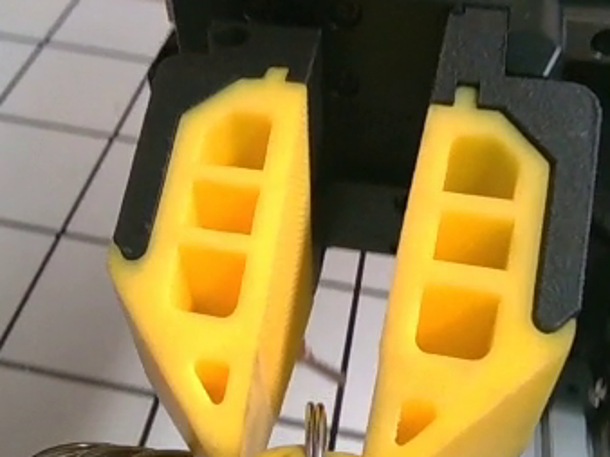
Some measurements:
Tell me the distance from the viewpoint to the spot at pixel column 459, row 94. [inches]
The depth is 4.5in.

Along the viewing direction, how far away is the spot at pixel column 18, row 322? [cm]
About 42.5cm from the camera.

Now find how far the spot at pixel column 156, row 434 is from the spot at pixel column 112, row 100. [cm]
roughly 29.0cm

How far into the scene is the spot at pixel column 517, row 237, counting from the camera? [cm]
It's 10.3cm away.

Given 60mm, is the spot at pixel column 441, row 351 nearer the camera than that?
No

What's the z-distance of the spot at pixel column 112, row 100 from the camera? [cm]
Looks like 56.8cm.

